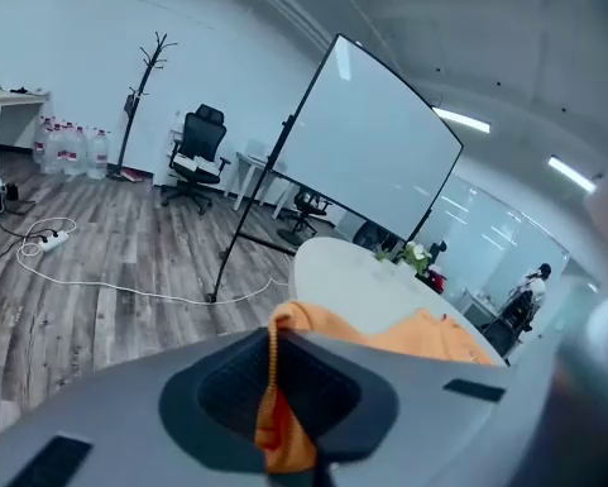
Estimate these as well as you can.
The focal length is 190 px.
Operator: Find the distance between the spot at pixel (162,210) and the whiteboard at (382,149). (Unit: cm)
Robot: Around 194.1 centimetres, point to point.
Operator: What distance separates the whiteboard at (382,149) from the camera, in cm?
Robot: Estimated at 108.8 centimetres.
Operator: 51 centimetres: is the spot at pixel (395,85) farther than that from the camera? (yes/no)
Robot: Yes.
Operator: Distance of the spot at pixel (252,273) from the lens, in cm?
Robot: Close to 150.6 centimetres.
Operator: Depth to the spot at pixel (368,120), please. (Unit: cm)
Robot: Approximately 98.6 centimetres.
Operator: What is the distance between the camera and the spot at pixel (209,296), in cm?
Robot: Roughly 107.0 centimetres from the viewpoint.
